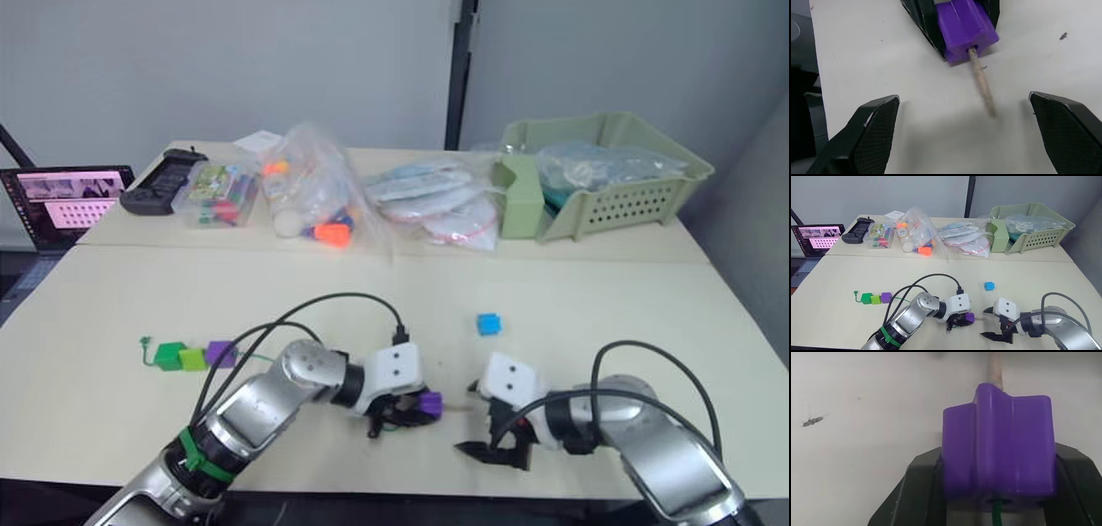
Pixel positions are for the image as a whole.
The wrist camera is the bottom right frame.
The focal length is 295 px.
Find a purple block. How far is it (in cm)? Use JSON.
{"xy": [997, 451], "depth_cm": 7.4}
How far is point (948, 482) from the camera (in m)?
0.078
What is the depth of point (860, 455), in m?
0.106
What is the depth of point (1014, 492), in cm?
7.3
